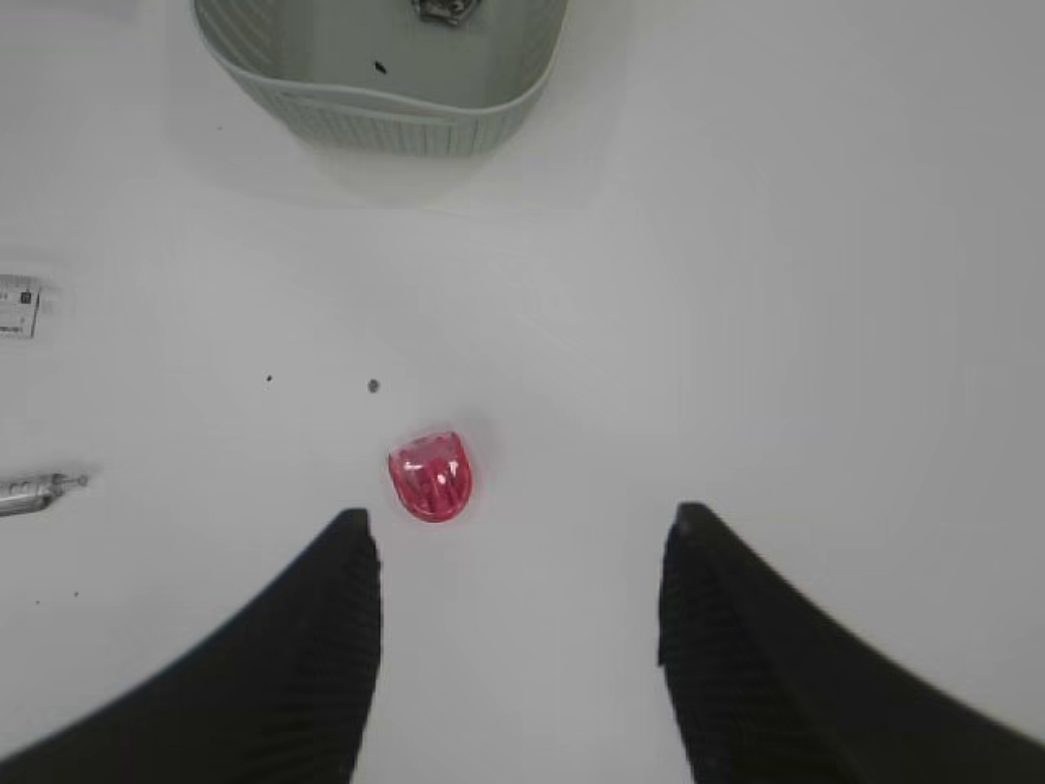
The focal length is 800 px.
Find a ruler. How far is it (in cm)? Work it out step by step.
Position in the image: (20, 293)
Edge pixels: (20, 276), (20, 337)
Size in the image = 337 - 276 = 61 px
Real size ≈ 2.9 cm
Distance = focal length × real size / size in the image = 800 × 2.9 / 61 = 38.0 cm
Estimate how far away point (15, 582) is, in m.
0.37
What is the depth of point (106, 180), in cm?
39.7
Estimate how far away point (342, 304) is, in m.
0.40
